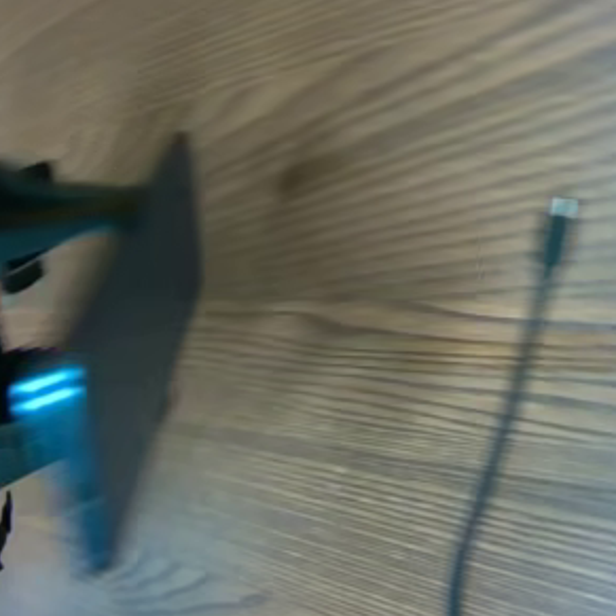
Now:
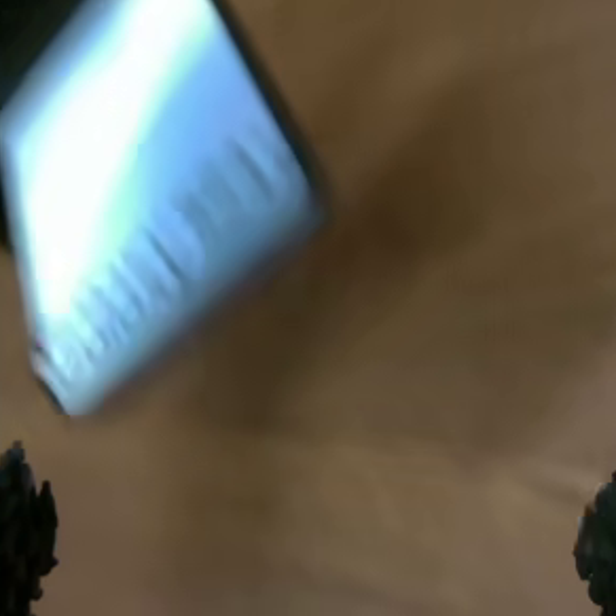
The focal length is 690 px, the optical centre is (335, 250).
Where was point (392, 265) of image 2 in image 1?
[183, 135]
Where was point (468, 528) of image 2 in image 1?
[259, 366]
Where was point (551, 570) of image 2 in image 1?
[320, 392]
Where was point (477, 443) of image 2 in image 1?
[260, 292]
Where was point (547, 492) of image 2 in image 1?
[313, 327]
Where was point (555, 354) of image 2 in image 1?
[314, 205]
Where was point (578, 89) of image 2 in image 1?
out of view
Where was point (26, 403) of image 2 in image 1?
out of view
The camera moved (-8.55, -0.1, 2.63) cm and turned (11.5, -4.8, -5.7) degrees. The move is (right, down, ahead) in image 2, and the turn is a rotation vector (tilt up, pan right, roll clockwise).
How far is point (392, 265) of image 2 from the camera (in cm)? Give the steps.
Match in image 1: (183, 135)
Lens distortion: small
Corrected for the turn = (183, 135) rotated by (-11.5, 4.8, 5.7) degrees = (249, 264)
Disparity in x = 249 - 392 = -143 px
Pixels from centre = 249 - 335 = -86 px
Depth = (focal length * move right - pixels from centre * move ahead) / disparity = (690 * (-8.55) - (-86) * 2.63) / (-143) = (-5899.5 - (-226.18)) / (-143) = -5673.32 / (-143) = 39.7 cm
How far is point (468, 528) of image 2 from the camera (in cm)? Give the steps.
Match in image 1: (259, 366)
Lens distortion: small
Corrected for the turn = (259, 366) rotated by (-11.5, 4.8, 5.7) degrees = (296, 508)
Disparity in x = 296 - 468 = -172 px
Pixels from centre = 296 - 335 = -39 px
Depth = (focal length * move right - pixels from centre * move ahead) / disparity = (690 * (-8.55) - (-39) * 2.63) / (-172) = (-5899.5 - (-102.57)) / (-172) = -5796.93 / (-172) = 33.7 cm
